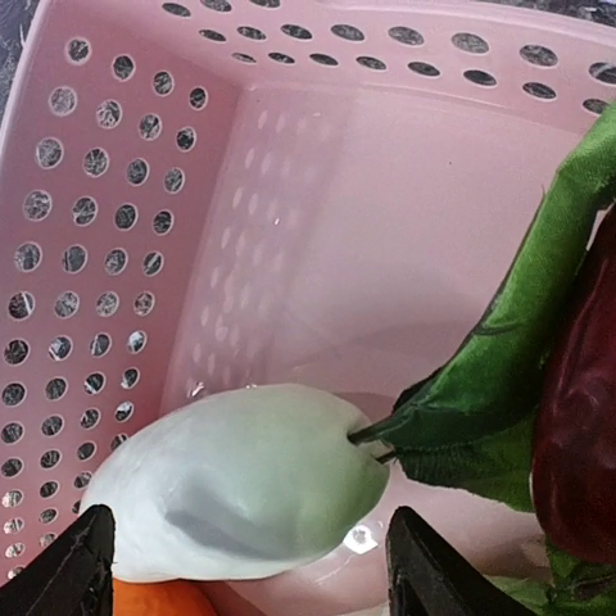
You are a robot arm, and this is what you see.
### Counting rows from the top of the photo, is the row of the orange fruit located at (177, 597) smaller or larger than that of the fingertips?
larger

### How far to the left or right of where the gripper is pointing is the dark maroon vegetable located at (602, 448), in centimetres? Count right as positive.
+4.9

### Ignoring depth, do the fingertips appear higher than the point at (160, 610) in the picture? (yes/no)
yes

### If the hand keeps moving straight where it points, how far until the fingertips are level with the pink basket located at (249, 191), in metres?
0.091

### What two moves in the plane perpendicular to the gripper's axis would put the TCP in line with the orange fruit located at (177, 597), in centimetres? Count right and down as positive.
[-2.9, +8.0]

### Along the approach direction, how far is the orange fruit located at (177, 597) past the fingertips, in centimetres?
2.2

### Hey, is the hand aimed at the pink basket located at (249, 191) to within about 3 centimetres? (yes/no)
no

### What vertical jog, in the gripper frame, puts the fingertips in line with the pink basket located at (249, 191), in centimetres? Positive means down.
-5.9

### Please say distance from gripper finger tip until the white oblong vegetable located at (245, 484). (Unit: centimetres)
1.4

